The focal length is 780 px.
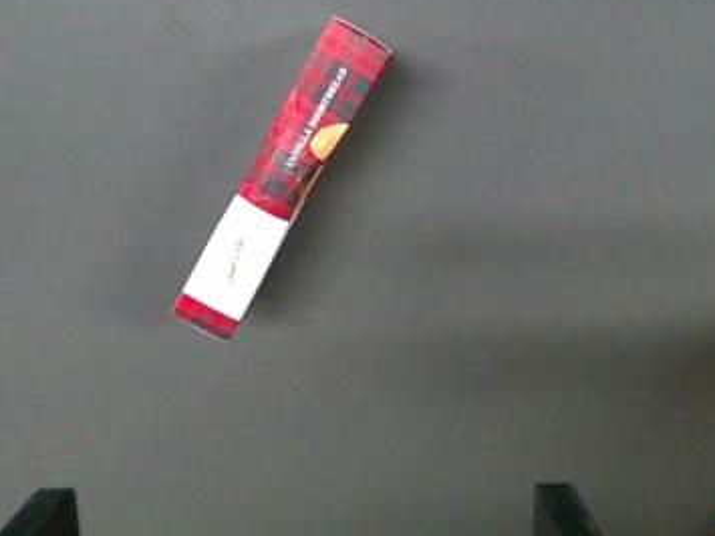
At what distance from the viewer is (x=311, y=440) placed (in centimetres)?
61.0

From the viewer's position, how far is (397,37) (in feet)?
1.713

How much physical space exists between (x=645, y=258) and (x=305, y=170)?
266 millimetres

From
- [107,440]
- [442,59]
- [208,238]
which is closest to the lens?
[442,59]

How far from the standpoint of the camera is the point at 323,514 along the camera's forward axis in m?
0.630

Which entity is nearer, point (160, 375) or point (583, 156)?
point (583, 156)

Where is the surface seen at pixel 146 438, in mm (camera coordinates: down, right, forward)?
(132, -164, 610)

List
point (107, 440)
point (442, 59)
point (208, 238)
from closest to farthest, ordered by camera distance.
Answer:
point (442, 59) → point (208, 238) → point (107, 440)

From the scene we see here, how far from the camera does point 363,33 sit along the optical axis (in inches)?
18.97

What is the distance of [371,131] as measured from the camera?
54.4cm

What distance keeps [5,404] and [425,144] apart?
0.375 meters

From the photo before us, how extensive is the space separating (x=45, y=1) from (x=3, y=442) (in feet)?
1.100

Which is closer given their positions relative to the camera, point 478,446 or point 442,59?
point 442,59

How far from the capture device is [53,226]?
0.561m

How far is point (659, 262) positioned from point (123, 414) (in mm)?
418

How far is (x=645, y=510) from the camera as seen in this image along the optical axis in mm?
639

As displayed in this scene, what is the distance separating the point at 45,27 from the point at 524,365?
1.371ft

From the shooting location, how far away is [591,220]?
56.1cm

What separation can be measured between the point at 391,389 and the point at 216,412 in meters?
0.135

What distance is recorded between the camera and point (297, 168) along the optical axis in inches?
18.42

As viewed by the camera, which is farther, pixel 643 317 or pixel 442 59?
pixel 643 317

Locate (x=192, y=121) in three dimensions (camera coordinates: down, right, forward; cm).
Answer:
(-10.2, -11.4, 53.9)

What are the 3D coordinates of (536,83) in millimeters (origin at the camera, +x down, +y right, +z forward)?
(-127, 124, 533)
